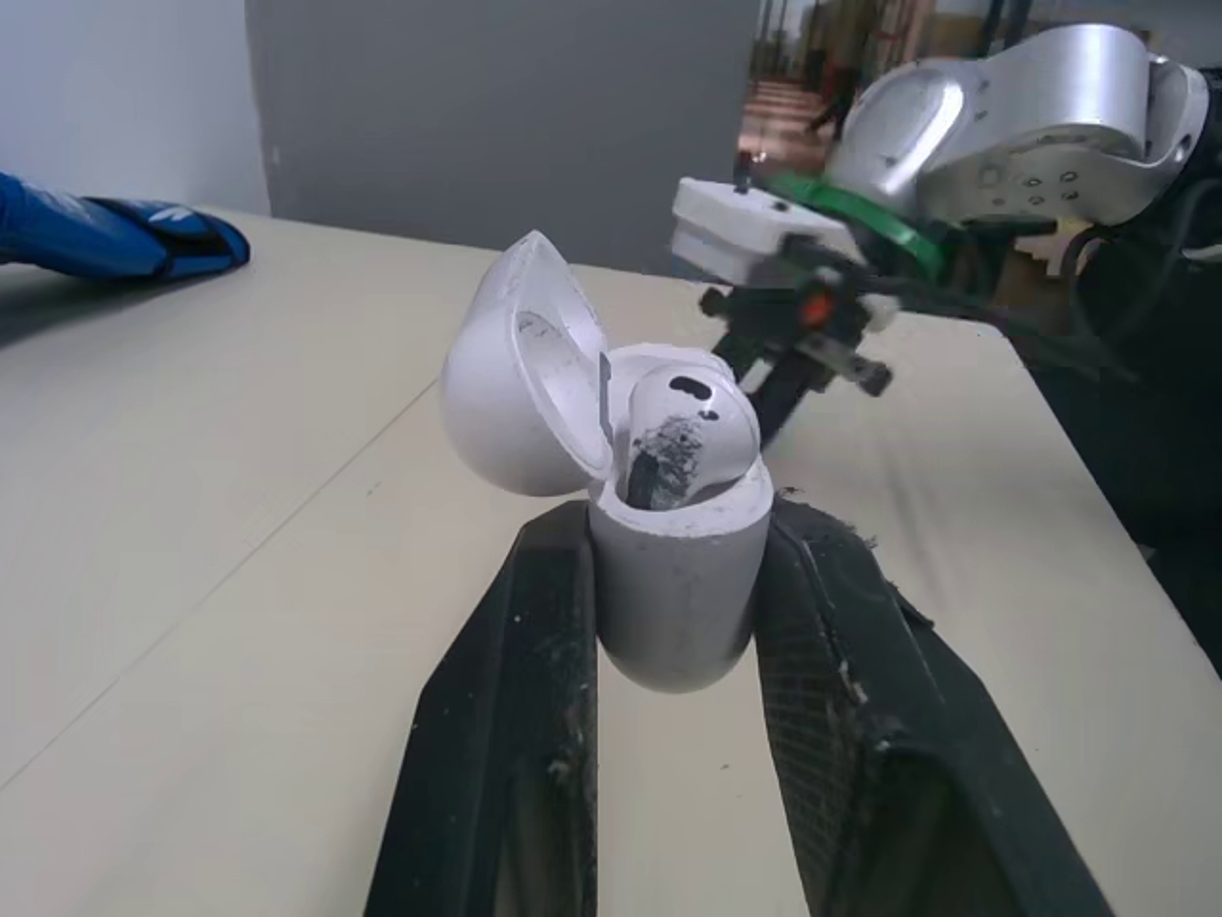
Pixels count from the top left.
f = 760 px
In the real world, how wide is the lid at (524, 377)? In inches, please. 0.8 inches
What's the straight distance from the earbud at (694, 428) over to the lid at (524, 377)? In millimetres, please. 18 millimetres
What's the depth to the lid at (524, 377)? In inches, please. 3.1 inches
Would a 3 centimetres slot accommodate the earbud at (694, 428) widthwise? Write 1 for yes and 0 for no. 1
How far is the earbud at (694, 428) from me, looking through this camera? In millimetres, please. 78 millimetres
